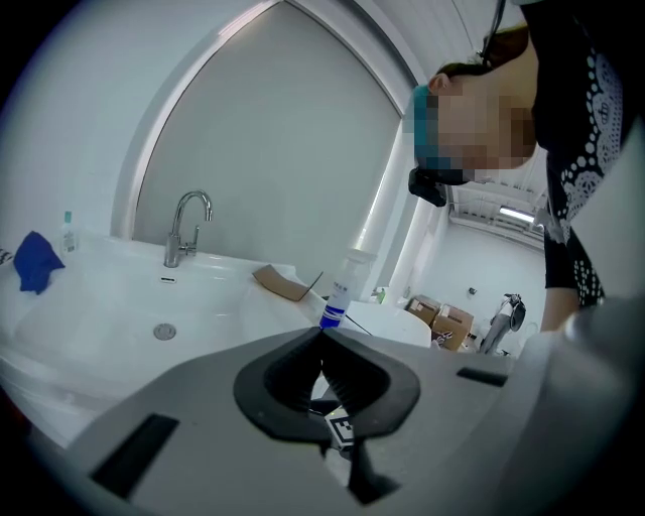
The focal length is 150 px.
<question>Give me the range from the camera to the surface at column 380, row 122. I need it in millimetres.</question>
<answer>approx. 1081 millimetres</answer>
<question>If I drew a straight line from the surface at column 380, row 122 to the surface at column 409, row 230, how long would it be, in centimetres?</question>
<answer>approx. 152.5 centimetres</answer>
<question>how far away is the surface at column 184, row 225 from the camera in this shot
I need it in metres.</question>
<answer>approx. 0.544 metres</answer>
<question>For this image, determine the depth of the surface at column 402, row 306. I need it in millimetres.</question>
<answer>approx. 2383 millimetres</answer>
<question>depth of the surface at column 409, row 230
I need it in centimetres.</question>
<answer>approx. 207.3 centimetres</answer>
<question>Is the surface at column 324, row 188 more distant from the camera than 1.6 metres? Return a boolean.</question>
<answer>false</answer>
